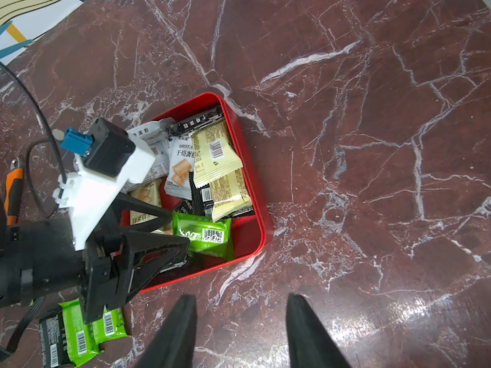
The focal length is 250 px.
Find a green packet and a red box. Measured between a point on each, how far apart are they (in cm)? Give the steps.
Green packet: at (210, 236), depth: about 29.5 cm
Red box: at (251, 229), depth: about 31.2 cm
Offset in the image plane: about 5.0 cm
Depth offset = 31.2 - 29.5 = 1.7 cm
Straight-line distance = sqrt(offset in the image plane^2 + depth offset^2) = sqrt(5.0^2 + 1.7^2) = 5.3 cm
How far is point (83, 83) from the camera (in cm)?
44.3
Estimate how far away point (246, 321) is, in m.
0.302
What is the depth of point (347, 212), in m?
0.286
